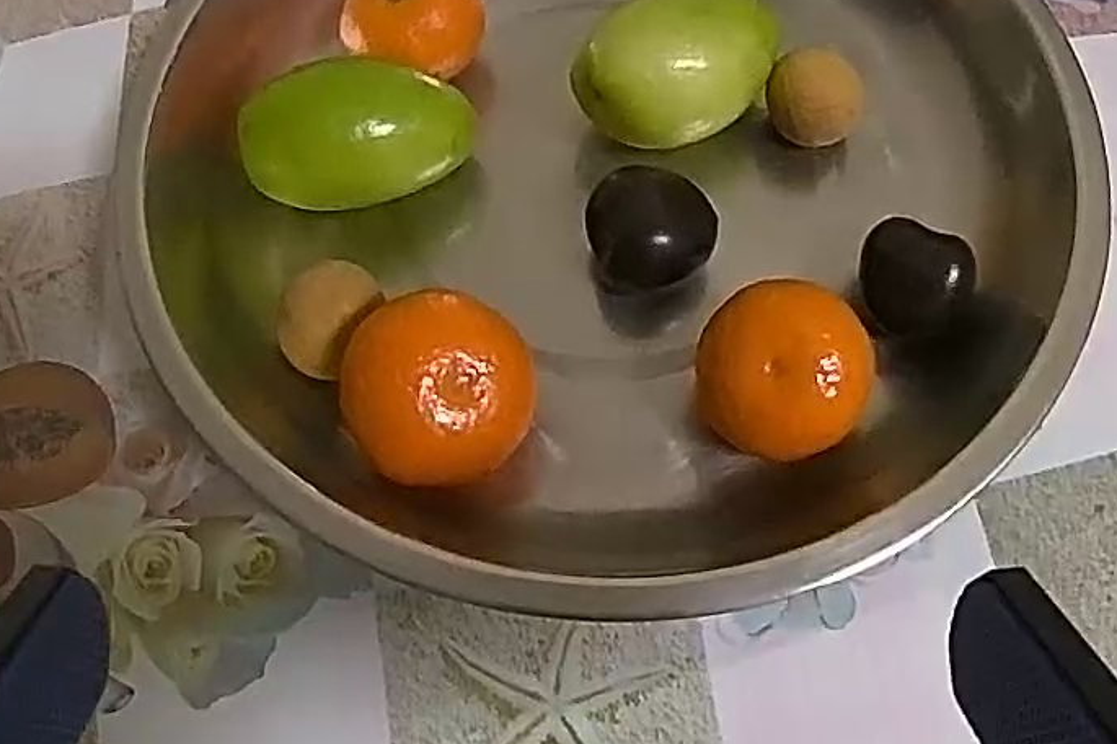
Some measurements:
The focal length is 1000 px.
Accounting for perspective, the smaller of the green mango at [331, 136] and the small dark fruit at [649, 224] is the small dark fruit.
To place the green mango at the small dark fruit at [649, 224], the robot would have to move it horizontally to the right in the image.
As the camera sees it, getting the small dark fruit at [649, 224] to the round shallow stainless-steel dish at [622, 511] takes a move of 6 mm to the left, 62 mm down and 6 mm back.
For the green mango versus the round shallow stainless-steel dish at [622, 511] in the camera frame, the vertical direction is up.
